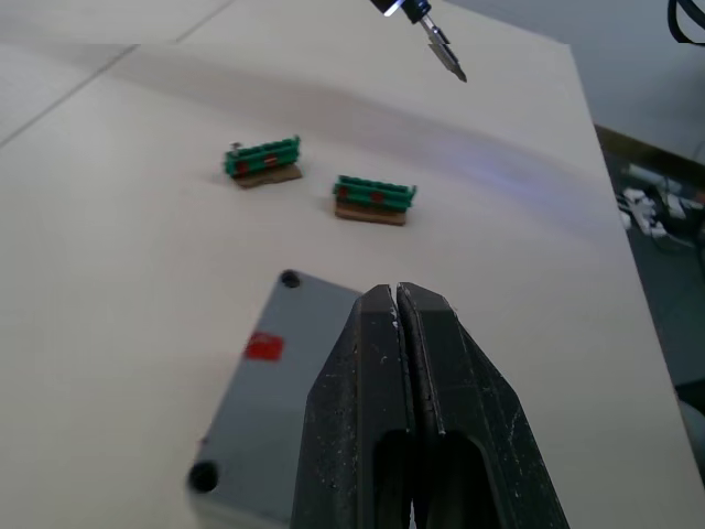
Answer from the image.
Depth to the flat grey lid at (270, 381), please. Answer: approximately 0.128 m
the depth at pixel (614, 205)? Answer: approximately 0.325 m
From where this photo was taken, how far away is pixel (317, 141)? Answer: approximately 0.288 m
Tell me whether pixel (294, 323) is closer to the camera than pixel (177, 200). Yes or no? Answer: yes
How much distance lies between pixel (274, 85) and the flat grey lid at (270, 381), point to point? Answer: approximately 0.257 m
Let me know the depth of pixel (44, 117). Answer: approximately 0.249 m
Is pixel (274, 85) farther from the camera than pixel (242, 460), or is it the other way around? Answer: pixel (274, 85)
